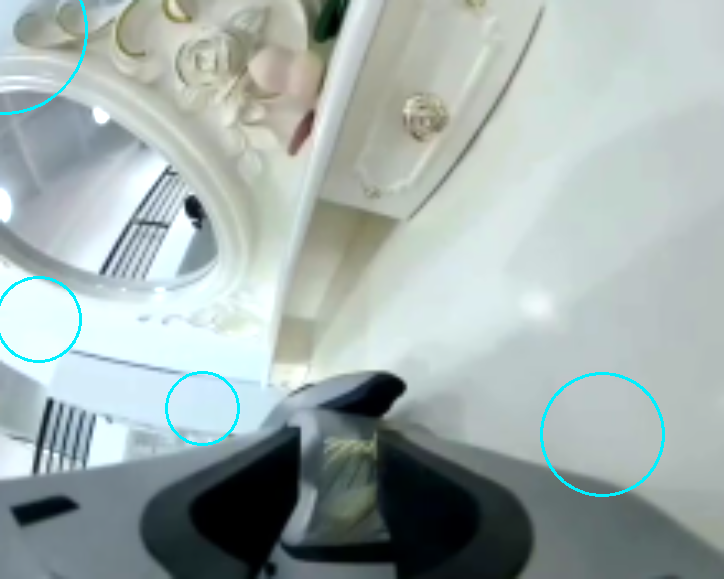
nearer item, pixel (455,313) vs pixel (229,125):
Pixel (455,313)
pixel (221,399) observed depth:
108 cm
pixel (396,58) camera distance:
10 cm
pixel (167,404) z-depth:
96 cm
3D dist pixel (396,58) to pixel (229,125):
20 cm
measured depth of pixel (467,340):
14 cm
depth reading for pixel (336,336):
37 cm
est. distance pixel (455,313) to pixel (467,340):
2 cm
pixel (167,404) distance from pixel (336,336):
114 cm
